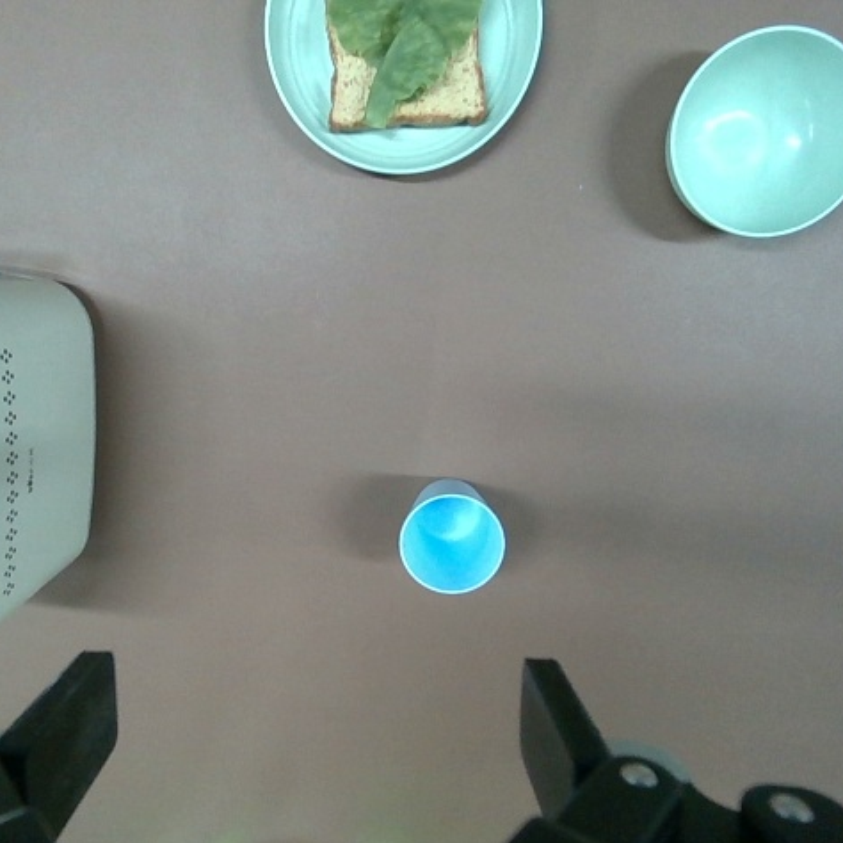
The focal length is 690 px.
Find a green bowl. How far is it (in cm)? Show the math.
Location: (774, 127)
Edge pixels: (703, 63), (842, 202)
Size in pixels = √((842 - 703)² + (202 - 63)²) = 197 px
Physical size ≈ 13.5 cm
Depth = focal length × physical size / size in pixels = 690 × 13.5 / 197 = 47.3 cm
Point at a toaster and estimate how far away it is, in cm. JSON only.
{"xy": [31, 447], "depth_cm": 46.6}
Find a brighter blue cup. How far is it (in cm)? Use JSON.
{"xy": [450, 539], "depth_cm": 57.2}
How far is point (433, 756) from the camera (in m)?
0.636
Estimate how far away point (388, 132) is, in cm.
51.7
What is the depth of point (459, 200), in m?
0.534
